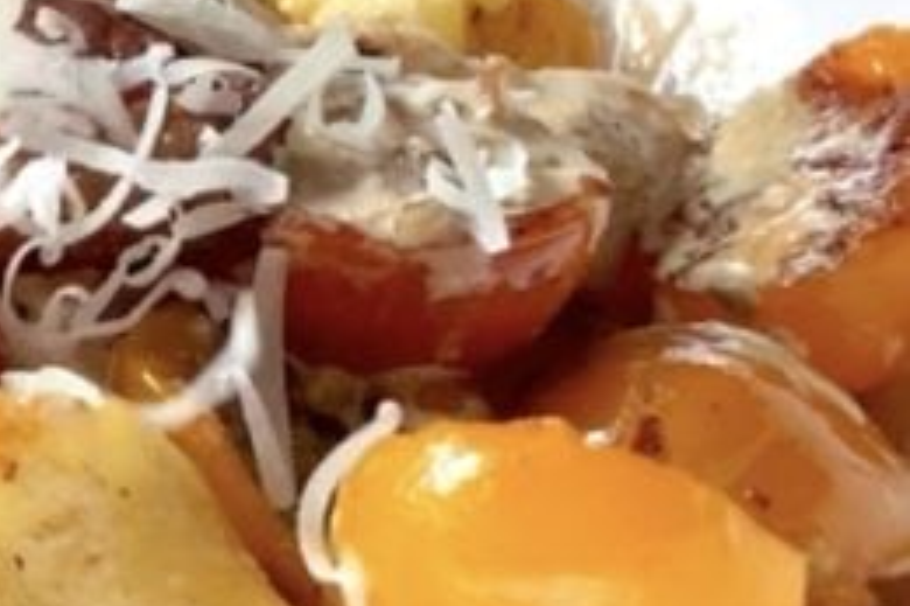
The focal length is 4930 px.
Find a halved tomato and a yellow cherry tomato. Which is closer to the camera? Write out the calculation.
Halved tomato: at (428, 288), depth: about 33.0 cm
Yellow cherry tomato: at (565, 604), depth: about 28.4 cm
Depths: 28.4 < 33.0
Answer: yellow cherry tomato
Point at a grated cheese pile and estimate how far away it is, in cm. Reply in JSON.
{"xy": [8, 96], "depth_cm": 33.4}
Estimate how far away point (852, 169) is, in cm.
35.1
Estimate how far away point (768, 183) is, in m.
0.356
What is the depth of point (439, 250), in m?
0.330
